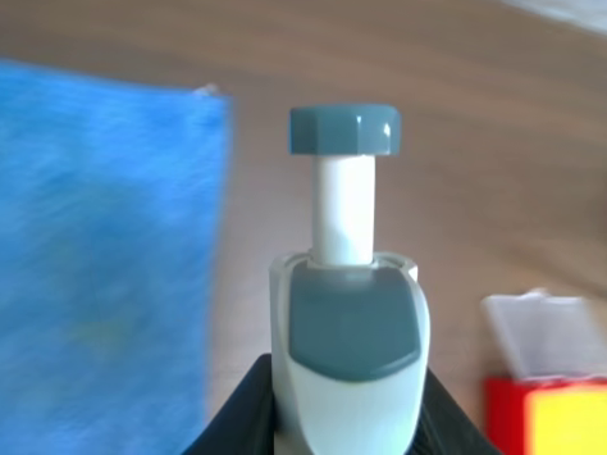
The span of the grey plunger cap at (345, 131) along its longest direction is 19 millimetres.
From the lens, the grey plunger cap at (345, 131) is about 69 millimetres away.
